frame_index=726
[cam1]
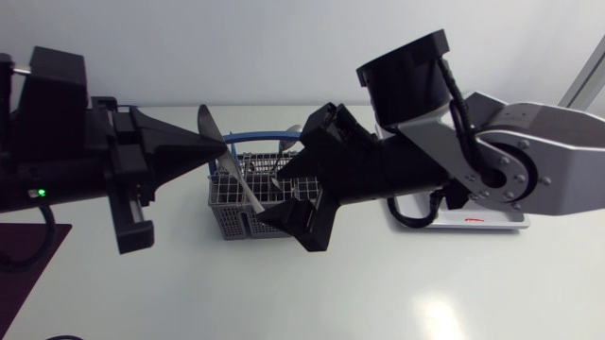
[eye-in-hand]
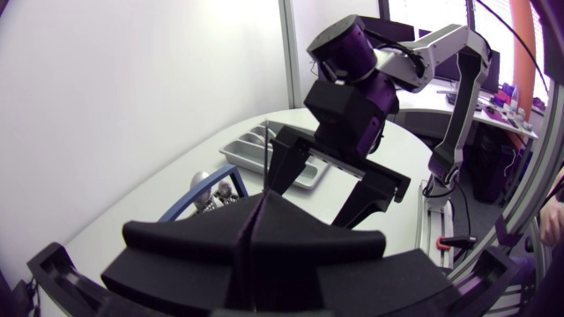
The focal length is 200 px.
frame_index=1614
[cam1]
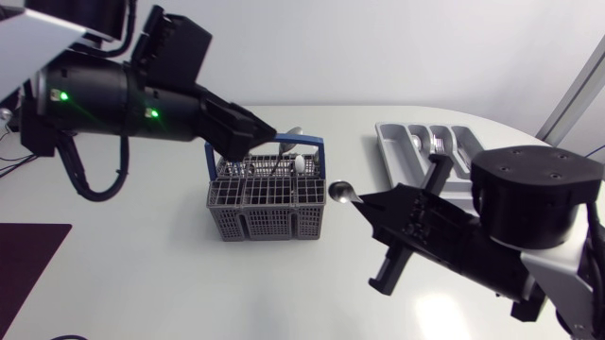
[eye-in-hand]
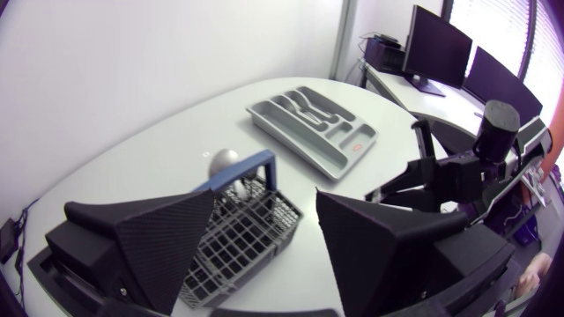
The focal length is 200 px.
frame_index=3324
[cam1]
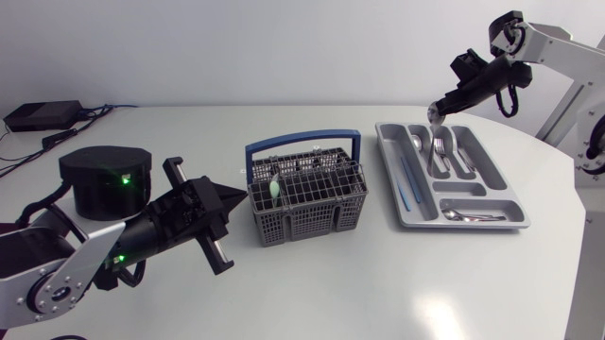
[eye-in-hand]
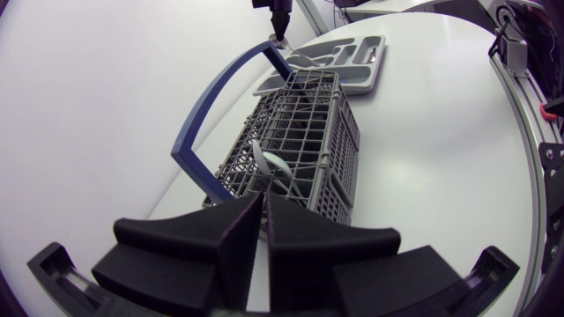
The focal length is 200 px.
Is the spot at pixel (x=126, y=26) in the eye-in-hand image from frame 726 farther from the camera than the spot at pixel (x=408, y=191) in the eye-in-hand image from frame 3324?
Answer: yep
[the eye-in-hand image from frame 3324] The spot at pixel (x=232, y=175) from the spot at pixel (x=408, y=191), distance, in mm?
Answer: about 228 millimetres
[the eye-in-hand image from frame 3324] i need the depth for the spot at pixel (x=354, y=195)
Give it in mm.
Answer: about 257 millimetres
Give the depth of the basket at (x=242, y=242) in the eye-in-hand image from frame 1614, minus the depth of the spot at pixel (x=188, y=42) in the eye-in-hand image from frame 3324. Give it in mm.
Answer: -400 millimetres
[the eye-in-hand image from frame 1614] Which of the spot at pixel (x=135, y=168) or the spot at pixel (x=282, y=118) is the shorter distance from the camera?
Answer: the spot at pixel (x=135, y=168)
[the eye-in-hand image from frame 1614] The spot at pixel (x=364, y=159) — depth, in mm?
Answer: about 550 millimetres
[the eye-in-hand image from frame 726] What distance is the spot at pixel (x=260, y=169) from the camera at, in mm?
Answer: about 605 millimetres
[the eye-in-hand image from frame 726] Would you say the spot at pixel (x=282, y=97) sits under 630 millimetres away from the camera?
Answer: nope
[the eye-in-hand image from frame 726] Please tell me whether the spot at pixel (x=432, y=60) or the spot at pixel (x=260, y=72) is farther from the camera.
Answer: the spot at pixel (x=260, y=72)
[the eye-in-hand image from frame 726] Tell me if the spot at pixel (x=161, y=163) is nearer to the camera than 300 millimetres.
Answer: nope
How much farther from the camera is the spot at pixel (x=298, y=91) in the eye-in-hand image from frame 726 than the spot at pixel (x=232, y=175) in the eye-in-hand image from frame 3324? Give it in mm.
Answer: 863 millimetres
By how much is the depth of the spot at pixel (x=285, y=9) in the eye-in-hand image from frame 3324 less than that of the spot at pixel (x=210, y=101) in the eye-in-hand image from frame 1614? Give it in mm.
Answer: 322 millimetres
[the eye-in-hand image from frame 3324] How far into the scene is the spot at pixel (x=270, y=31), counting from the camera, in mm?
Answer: about 963 millimetres
